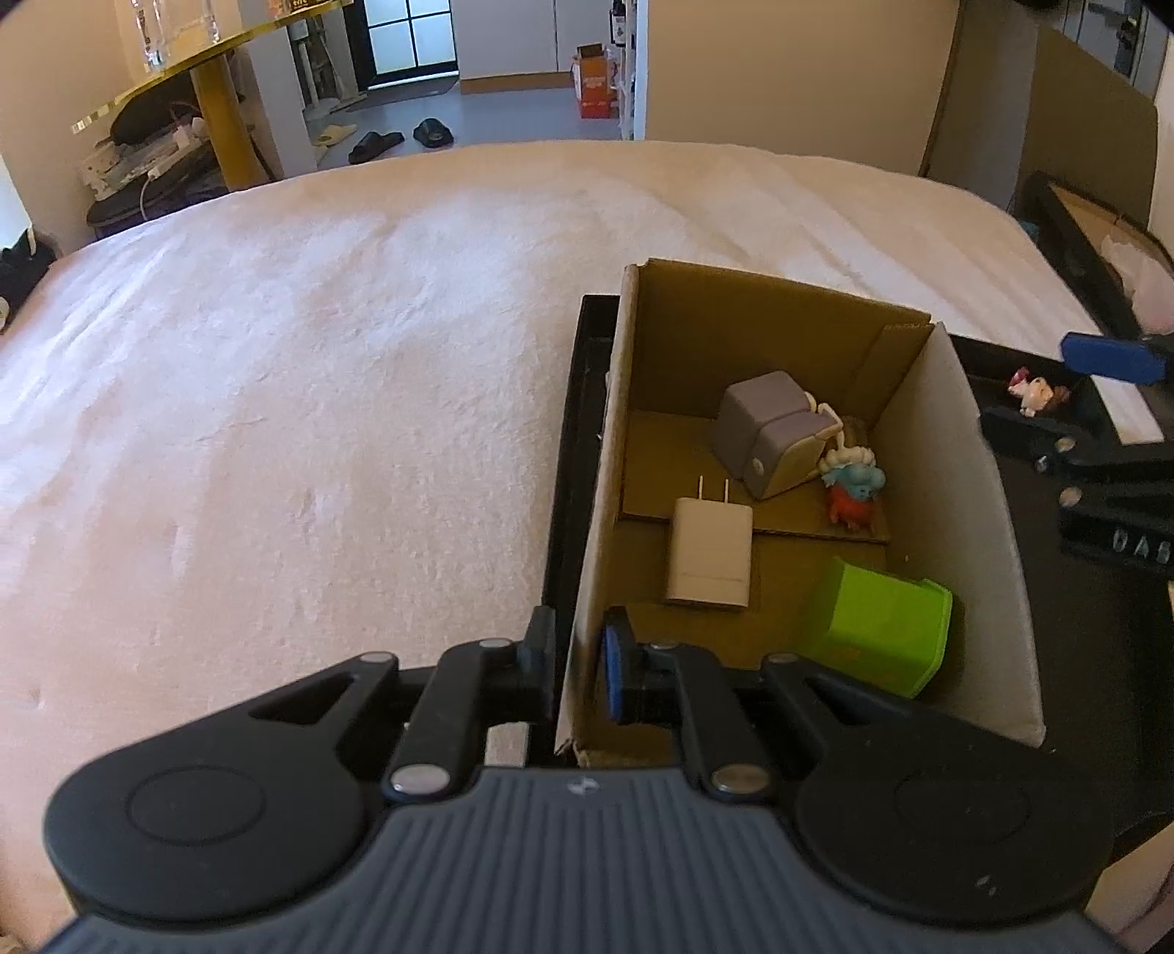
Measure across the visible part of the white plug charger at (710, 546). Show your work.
Physical span ~ 4.7 cm
Edges: (706, 605), (714, 500)
Span in the image = sqrt((714 - 706)**2 + (605 - 500)**2) = 105 px
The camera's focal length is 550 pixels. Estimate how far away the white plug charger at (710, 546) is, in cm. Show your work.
Distance = focal length * physical span / span in the image = 550 * 4.7 / 105 = 24.6 cm
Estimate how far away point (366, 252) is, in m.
0.453
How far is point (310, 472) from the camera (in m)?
0.298
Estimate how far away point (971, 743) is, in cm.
5.7
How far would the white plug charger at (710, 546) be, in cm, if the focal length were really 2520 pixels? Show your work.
Distance = focal length * physical span / span in the image = 2520 * 4.7 / 105 = 112.8 cm
